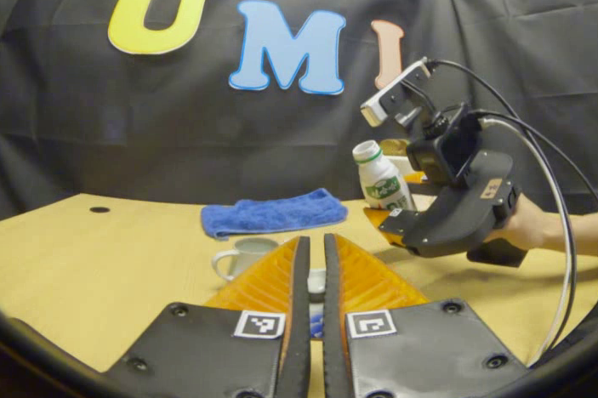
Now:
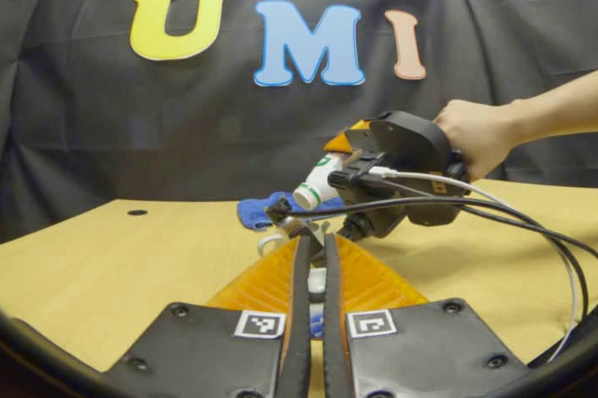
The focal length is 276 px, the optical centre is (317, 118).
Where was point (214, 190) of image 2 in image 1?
[179, 193]
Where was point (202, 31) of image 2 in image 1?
[180, 26]
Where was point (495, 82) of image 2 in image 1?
[477, 101]
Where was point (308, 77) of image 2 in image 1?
[285, 83]
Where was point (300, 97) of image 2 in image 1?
[275, 103]
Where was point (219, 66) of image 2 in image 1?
[195, 65]
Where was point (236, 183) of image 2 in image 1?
[202, 187]
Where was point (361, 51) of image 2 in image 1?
[342, 60]
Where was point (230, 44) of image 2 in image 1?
[209, 43]
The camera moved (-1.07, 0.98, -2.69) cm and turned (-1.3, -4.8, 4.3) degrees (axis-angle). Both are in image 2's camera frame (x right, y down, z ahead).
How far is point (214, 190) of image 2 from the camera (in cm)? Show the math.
Same point in image 1: (179, 193)
Lens distortion: too large to triangulate
Depth by eye ≈ 75.6 cm
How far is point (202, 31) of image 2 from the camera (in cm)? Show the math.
Same point in image 1: (180, 26)
Lens distortion: too large to triangulate
Depth by eye ≈ 76.0 cm
